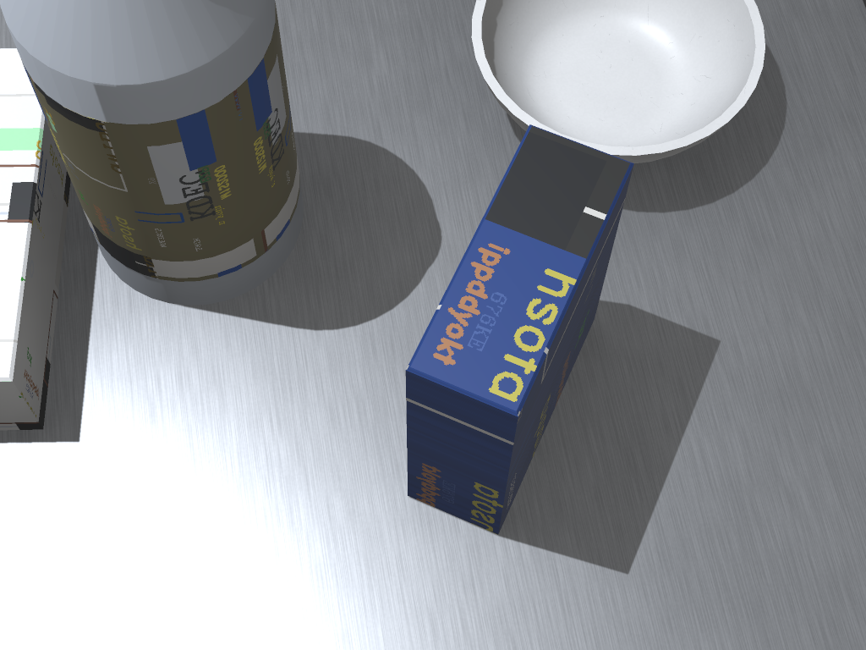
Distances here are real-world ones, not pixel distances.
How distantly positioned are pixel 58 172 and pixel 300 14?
100mm

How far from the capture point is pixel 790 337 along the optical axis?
41.0cm

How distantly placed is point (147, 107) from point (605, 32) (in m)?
0.186

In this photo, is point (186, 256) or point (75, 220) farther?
point (75, 220)

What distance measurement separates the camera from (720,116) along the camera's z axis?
0.409 metres

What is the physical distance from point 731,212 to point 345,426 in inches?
5.41

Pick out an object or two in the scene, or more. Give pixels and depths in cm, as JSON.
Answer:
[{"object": "box", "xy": [511, 327], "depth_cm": 31.4}]

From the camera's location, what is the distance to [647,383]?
15.84 inches

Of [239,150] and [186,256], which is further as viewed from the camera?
[186,256]

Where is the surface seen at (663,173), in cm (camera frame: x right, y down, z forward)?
(7.2, -4.7, 43.5)

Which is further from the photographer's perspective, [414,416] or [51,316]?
[51,316]

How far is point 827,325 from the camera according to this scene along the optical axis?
41.1 cm

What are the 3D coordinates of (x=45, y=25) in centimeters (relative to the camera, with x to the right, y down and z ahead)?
(-8.7, -6.7, 31.2)

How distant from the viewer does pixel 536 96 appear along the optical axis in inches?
17.38

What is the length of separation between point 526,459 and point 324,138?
130 mm

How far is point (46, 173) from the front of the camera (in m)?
0.401

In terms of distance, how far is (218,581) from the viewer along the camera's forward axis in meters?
0.375

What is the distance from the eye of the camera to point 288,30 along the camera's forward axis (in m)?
0.458
